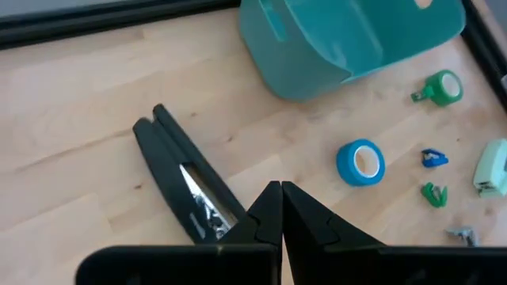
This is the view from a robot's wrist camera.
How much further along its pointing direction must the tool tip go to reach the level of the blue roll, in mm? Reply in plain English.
That'd be 230 millimetres.
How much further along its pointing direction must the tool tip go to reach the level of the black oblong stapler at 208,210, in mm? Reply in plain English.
That'd be 114 millimetres.
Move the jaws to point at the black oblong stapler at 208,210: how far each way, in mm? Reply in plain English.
Move 56 millimetres left and 88 millimetres down to align with the black oblong stapler at 208,210.
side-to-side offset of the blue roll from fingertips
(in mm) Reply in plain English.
133 millimetres right, more or less.
